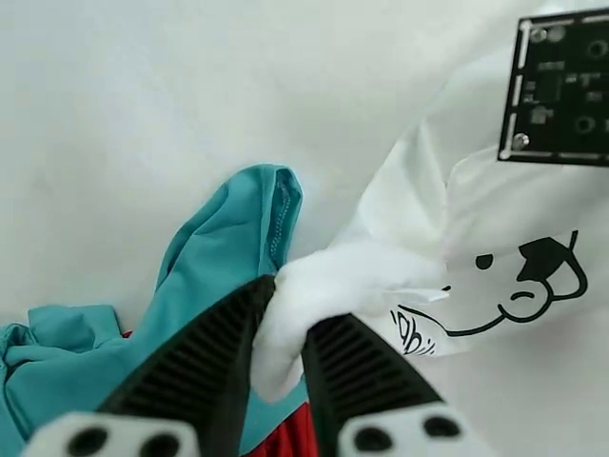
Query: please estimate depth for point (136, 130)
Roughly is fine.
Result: It's about 0.29m away.
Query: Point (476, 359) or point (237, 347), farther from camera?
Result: Looks like point (476, 359).
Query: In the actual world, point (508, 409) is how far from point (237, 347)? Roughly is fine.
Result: Estimated: 0.22m.
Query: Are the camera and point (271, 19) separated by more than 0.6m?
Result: no
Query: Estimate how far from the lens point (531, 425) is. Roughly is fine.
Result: 0.25m from the camera.
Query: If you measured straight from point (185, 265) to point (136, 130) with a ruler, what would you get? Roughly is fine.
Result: Approximately 0.10m.
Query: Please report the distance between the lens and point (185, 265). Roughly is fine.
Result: 0.26m or so.
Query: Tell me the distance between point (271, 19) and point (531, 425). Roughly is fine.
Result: My estimate is 0.29m.
